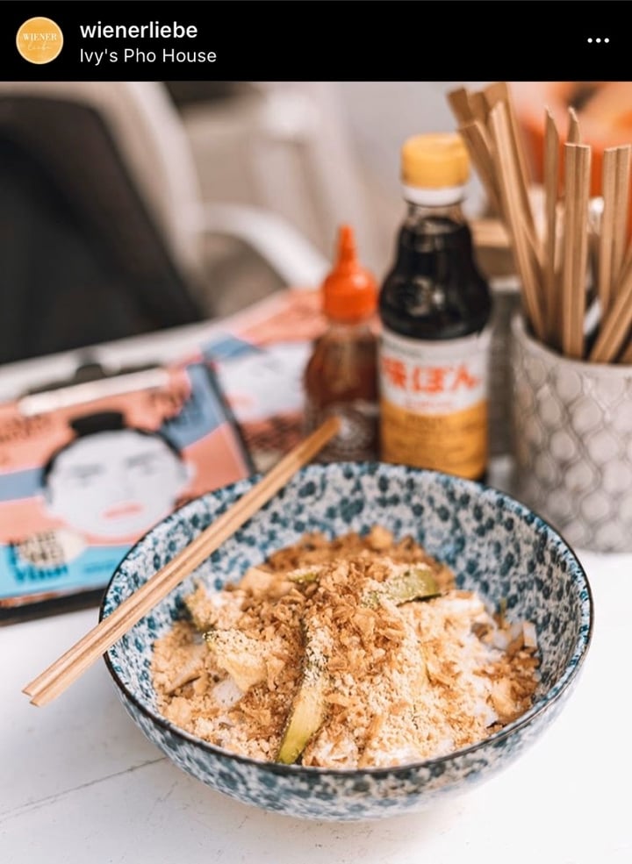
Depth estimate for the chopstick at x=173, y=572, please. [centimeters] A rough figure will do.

~66 centimeters

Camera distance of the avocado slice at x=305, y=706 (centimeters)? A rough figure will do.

~60 centimeters

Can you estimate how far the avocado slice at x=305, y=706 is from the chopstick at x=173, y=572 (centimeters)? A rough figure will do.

~10 centimeters

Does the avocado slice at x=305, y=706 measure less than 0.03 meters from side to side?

Yep

